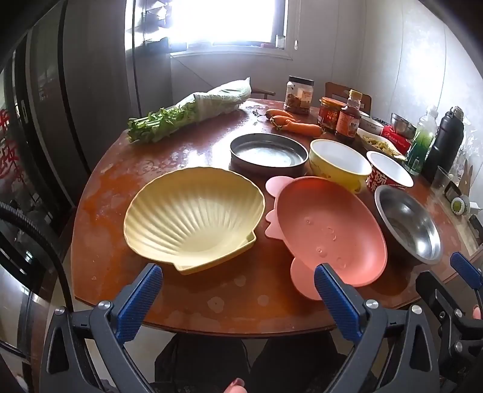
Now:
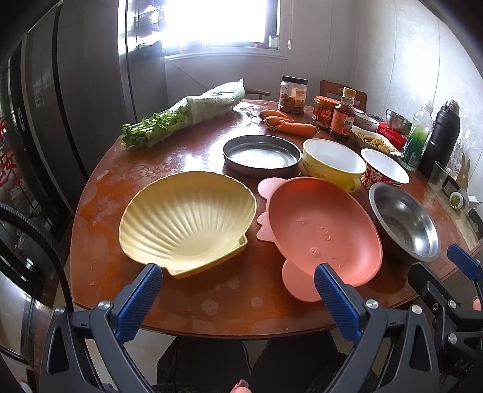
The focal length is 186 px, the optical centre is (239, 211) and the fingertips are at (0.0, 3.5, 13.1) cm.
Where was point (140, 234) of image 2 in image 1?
[145, 229]
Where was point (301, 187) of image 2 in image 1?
[308, 187]
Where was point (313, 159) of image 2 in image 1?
[320, 159]
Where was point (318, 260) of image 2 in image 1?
[324, 259]
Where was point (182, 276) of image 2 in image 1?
[188, 272]
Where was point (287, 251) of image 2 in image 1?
[295, 250]
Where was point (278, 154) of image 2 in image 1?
[284, 154]
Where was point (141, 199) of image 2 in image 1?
[146, 193]
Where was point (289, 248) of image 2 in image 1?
[297, 246]
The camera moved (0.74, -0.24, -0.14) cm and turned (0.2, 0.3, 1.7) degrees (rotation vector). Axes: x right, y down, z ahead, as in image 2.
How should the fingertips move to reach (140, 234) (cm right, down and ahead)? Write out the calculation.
In image 1: (145, 229)
Lens distortion: too large to triangulate
Depth by eye ≈ 18.2 cm
Right of the camera ≈ -10.9 cm
Down from the camera ≈ 2.5 cm
Offset = (right, down, depth) - fingertips = (-10.9, 2.5, 18.2) - (0.0, 3.5, 13.1) = (-10.9, -1.0, 5.1) cm
Is that point where the fingertips would close? no
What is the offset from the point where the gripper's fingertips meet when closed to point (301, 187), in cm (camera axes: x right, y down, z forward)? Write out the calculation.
In image 1: (308, 187)
Lens distortion: small
Corrected for the turn = (308, 187) rotated by (-0.2, -0.3, -1.7) degrees = (306, 186)
Disparity in x = 306 - 301 = 5 px, too small to triangulate
Depth by eye ≈ 23.6 cm
Right of the camera ≈ 8.2 cm
Down from the camera ≈ -3.1 cm
Offset = (right, down, depth) - fingertips = (8.2, -3.1, 23.6) - (0.0, 3.5, 13.1) = (8.2, -6.6, 10.5) cm
Is that point where the fingertips would close? no
